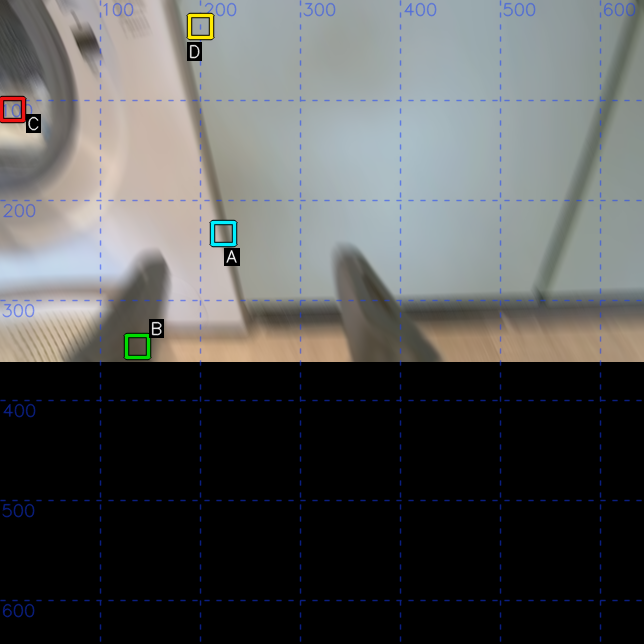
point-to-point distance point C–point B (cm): 65
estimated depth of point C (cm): 55
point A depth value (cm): 54
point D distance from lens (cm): 39
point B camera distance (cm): 8
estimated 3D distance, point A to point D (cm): 26
